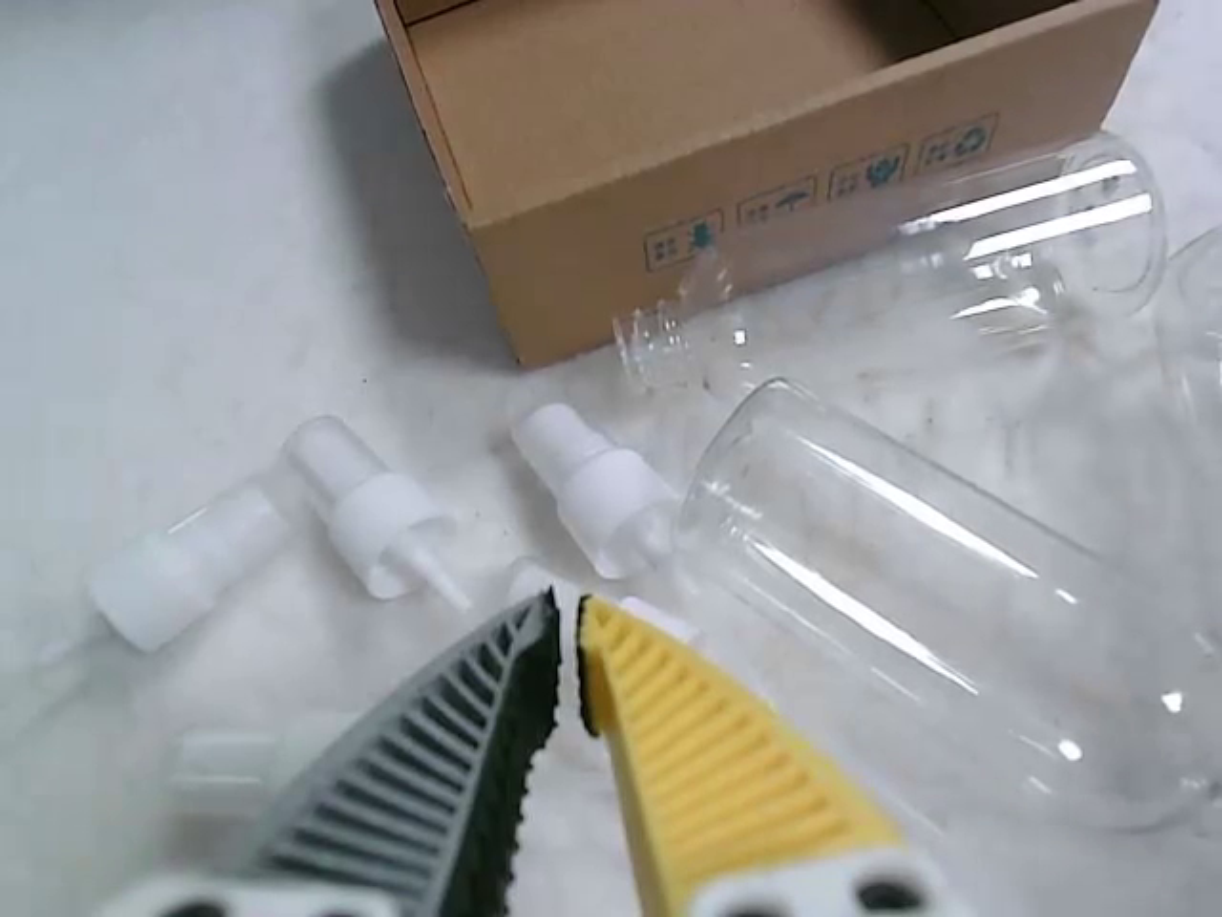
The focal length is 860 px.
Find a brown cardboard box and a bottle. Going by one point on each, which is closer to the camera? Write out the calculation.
Brown cardboard box: at (608, 134), depth ≈ 21.4 cm
Bottle: at (1003, 660), depth ≈ 16.3 cm
Depths: 16.3 < 21.4
Closer: bottle
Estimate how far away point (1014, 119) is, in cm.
17.6
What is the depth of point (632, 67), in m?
0.222
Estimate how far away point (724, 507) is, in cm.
17.7
